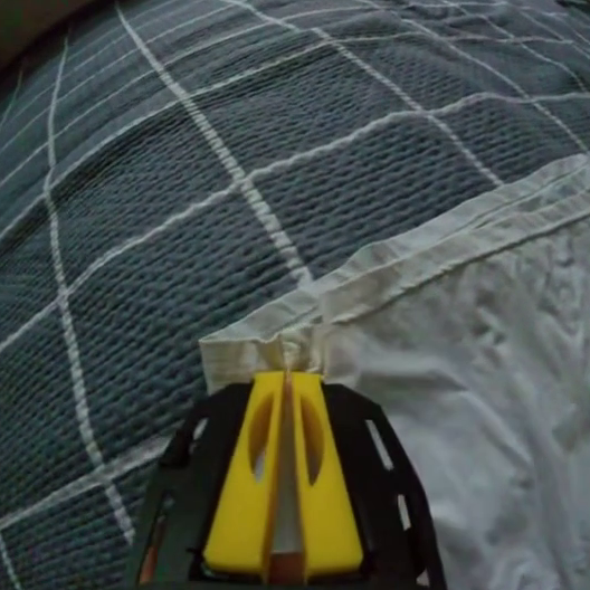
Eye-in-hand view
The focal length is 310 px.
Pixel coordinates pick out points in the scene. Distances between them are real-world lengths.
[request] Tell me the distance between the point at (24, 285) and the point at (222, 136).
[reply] 274 mm.
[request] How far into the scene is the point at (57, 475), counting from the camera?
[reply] 194 mm.
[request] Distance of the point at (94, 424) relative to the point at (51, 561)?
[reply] 153 mm.
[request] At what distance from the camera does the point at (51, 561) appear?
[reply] 161 mm.
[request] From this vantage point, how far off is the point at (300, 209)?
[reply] 263 mm.
